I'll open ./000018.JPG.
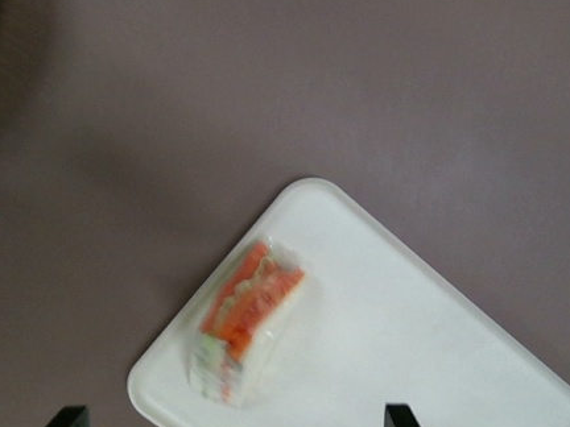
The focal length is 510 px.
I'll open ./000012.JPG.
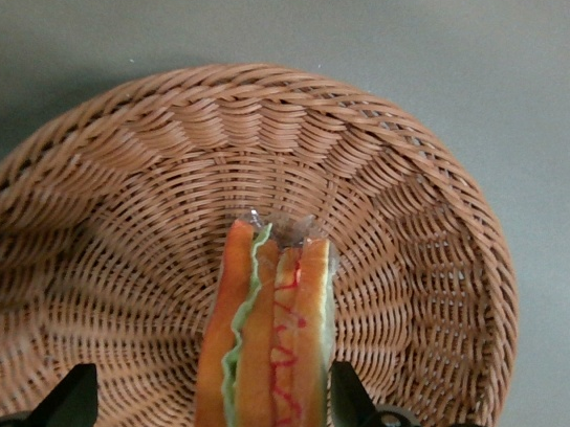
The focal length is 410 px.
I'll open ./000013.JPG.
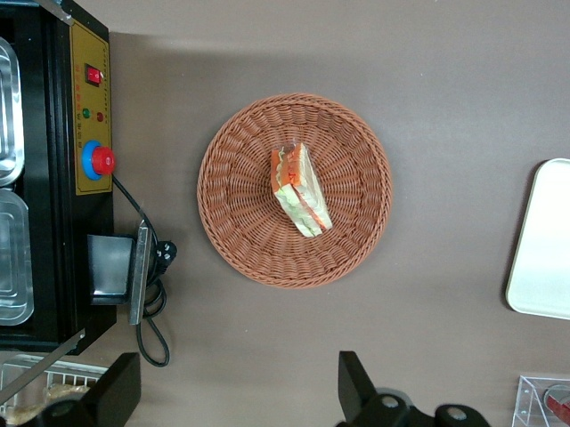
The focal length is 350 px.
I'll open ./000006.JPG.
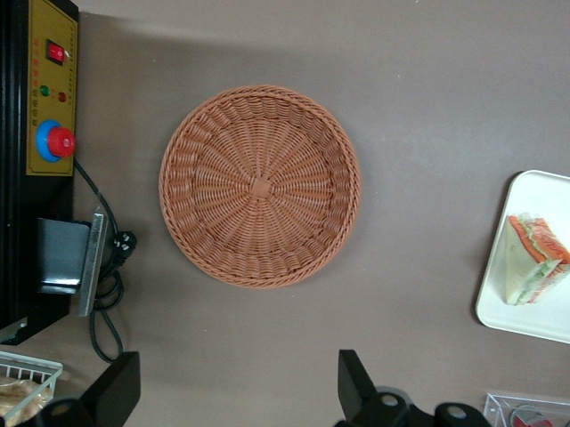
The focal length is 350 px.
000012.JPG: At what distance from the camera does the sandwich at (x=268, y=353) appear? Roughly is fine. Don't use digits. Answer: sixteen centimetres
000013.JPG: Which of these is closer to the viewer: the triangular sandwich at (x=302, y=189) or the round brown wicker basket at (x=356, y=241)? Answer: the triangular sandwich
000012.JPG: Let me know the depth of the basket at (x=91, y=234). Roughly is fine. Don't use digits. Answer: twenty-one centimetres
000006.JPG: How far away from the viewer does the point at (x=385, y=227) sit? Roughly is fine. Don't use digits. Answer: fifty-six centimetres
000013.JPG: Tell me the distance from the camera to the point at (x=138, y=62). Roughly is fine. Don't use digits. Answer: fifty-five centimetres
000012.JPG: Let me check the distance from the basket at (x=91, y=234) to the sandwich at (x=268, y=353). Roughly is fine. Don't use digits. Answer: twelve centimetres
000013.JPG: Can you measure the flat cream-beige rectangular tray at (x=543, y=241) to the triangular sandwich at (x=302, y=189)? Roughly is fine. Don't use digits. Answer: forty-four centimetres
